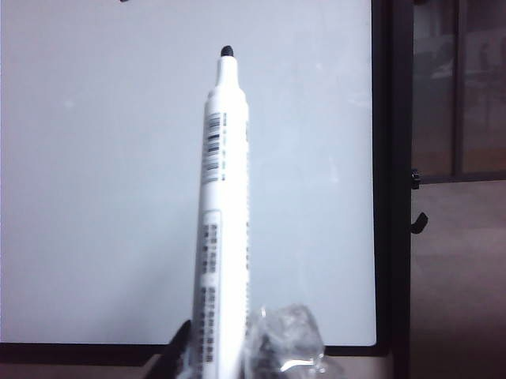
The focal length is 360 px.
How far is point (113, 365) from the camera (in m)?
0.503
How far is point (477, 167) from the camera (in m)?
2.910
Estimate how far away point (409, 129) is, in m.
0.370
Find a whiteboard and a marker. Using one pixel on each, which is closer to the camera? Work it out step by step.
Whiteboard: pixel (107, 80), depth ≈ 41.0 cm
Marker: pixel (222, 275), depth ≈ 9.2 cm
Compare the depths: 9.2 < 41.0
Closer to the camera: marker
